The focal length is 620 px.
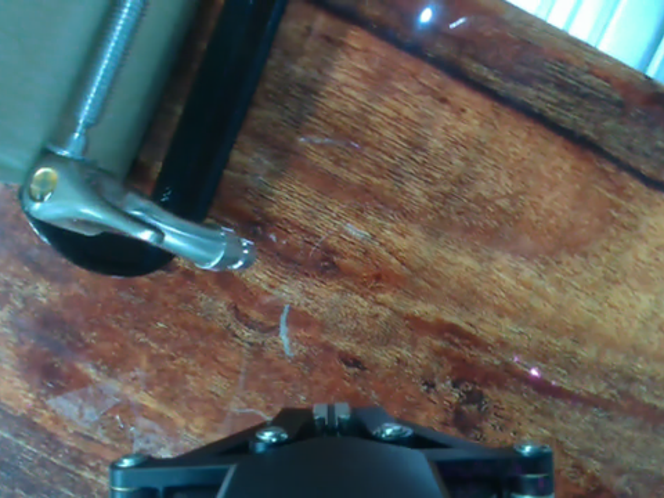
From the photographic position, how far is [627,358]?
433 mm

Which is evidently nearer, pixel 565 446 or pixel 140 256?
pixel 140 256

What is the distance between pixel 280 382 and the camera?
17.33 inches

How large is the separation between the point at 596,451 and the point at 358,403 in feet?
0.556

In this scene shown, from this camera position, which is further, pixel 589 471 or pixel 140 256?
pixel 589 471

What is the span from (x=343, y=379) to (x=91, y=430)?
18.1 centimetres

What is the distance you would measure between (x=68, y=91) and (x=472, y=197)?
261mm

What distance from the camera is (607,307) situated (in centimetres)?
43.1

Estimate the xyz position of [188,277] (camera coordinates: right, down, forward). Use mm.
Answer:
(-100, 20, 439)

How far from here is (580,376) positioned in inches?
17.10

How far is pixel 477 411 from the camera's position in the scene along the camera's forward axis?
43.7 centimetres

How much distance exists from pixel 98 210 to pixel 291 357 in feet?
0.727

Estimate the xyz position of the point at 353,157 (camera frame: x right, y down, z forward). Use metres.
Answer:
(0.015, -0.064, 0.432)

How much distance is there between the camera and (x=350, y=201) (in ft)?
1.421

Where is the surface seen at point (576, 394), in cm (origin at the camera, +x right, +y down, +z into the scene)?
(17.0, 10.2, 43.5)

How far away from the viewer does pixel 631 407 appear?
0.435 meters

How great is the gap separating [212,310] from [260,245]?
5.7 cm

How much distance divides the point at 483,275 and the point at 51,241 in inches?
10.74

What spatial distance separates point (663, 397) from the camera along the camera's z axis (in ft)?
1.426

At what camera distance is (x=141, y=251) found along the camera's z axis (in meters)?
0.395
